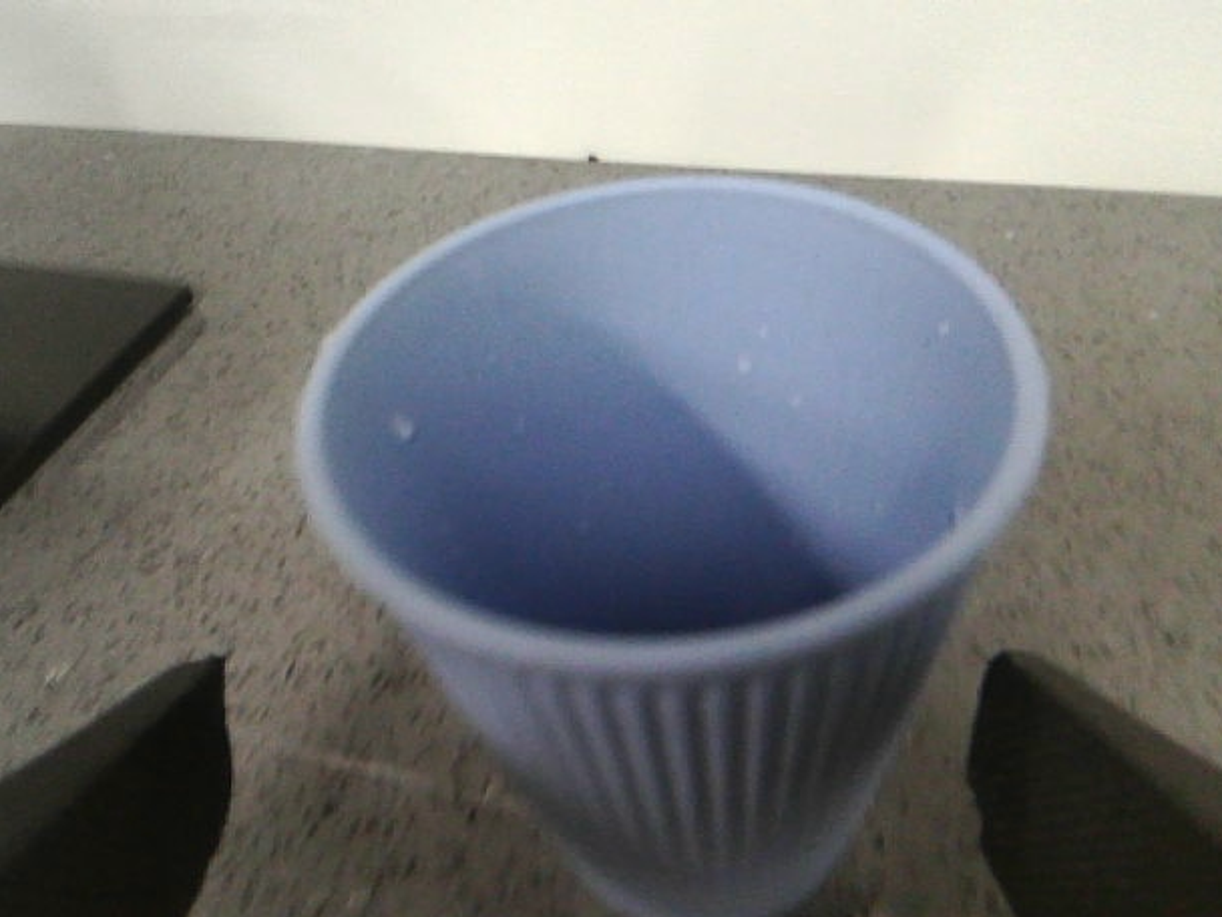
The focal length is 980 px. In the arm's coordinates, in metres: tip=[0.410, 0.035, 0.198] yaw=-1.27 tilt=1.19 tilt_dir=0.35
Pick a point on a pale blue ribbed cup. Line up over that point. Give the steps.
Pale blue ribbed cup: at (672, 451)
Spot straight below the gripper: (650, 862)
Gap right in the picture ~ 0.009 m
Gap up in the picture ~ 0.057 m
Picture right, in the arm's axes = (cos(yaw), sin(yaw)) = (cos(-1.27), sin(-1.27)) = (0.296, -0.955)
Picture up, in the arm's axes = (-sin(yaw), cos(yaw)) = (0.955, 0.296)
Move = gap right * picture right + gap up * picture up = 0.009 * (0.296, -0.955) + 0.057 * (0.955, 0.296) = (0.057, 0.008) m
Goal = tip + move = (0.410, 0.035) + (0.057, 0.008) = (0.467, 0.043) m
Distance to move = sqrt(0.057**2 + 0.008**2) = 0.058 m
Lined up before moving (within 0.02 m)? 0.058 >= 0.02, so no
